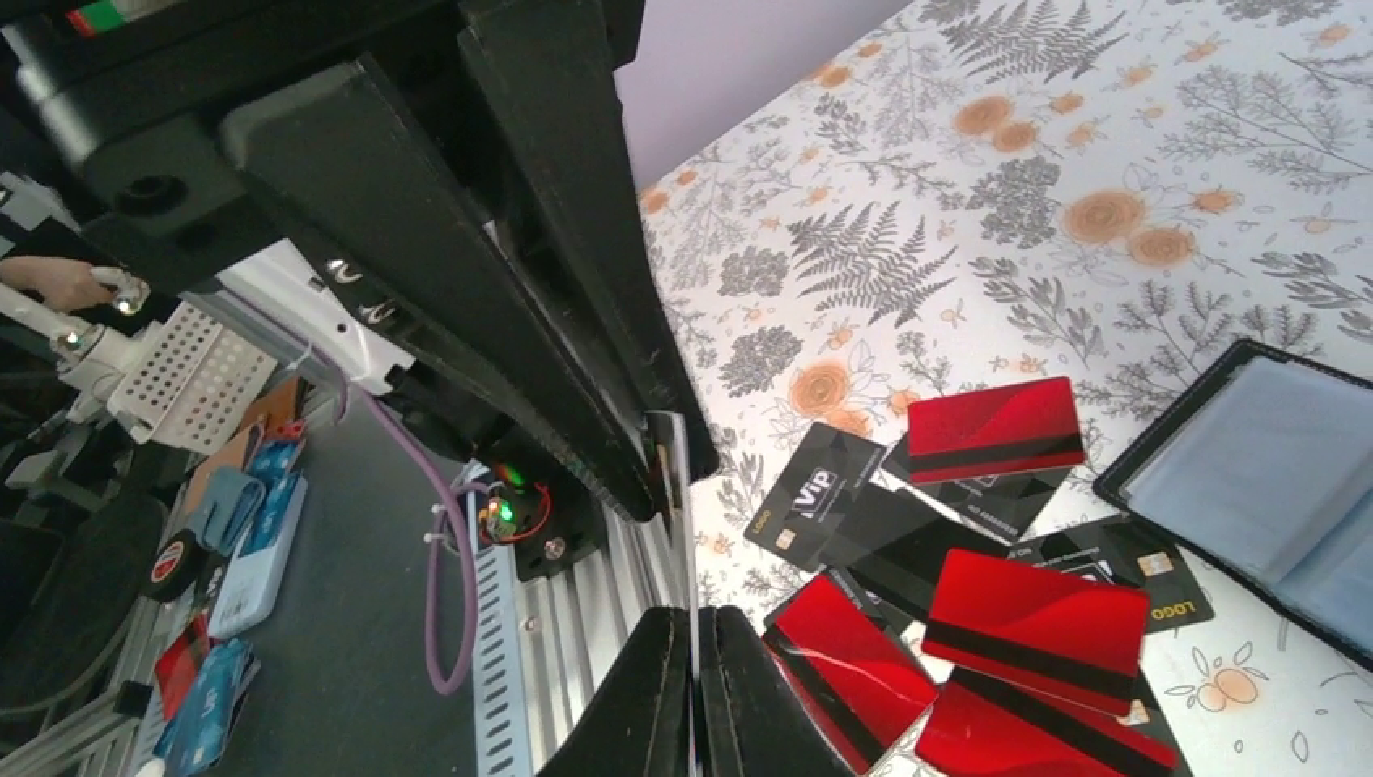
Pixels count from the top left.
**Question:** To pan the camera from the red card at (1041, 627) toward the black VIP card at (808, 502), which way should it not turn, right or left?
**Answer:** right

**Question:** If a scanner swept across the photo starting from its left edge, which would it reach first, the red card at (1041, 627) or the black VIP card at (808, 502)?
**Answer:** the black VIP card

